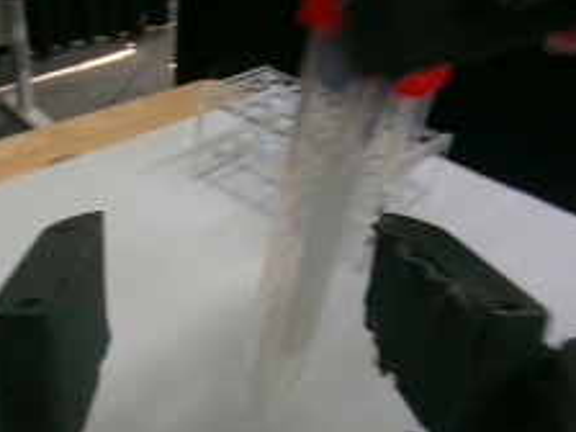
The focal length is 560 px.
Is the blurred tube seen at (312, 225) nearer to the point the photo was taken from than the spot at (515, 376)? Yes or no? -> No
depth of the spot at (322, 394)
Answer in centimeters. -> 29 cm
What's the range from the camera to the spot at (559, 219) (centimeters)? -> 47 cm
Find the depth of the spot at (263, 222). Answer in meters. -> 0.40 m
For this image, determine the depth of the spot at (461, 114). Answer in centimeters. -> 97 cm
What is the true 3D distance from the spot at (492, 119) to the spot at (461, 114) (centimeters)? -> 5 cm
